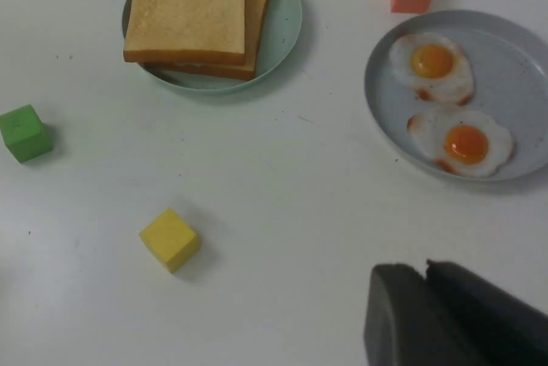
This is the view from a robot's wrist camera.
If the photo is trimmed a little at a time from the bottom, which of the yellow cube at (x=173, y=242) or the green cube at (x=27, y=142) gets cut off first?
Answer:
the yellow cube
From the camera's view, which side of the yellow cube at (x=173, y=242) should you push, right or left, to slide it away from the green cube at (x=27, y=142)?
Answer:
left
If rows were numbered upward starting from the bottom edge, which of the green cube at (x=27, y=142) or the yellow cube at (x=173, y=242) would be in a lower-numbered row?
Answer:
the yellow cube
If you cut the photo in half but wanted to keep the green cube at (x=27, y=142), which half would you throw away, right or left?
Answer:
right
